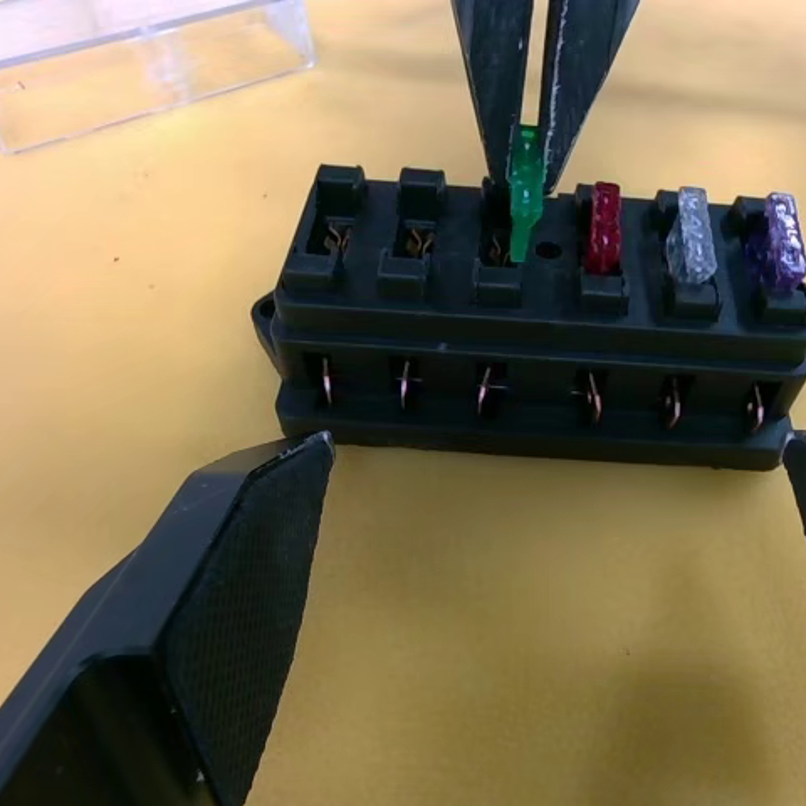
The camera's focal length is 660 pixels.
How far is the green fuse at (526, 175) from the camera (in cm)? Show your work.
True size ≈ 2.0 cm
Opposite edges: (526, 125), (526, 254)
Apparent size = 254 - 125 = 129 px
Distance = focal length · true size / apparent size = 660 · 2.0 / 129 = 10.2 cm
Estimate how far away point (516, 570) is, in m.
0.110
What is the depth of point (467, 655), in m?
0.100
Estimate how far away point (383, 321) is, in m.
0.109
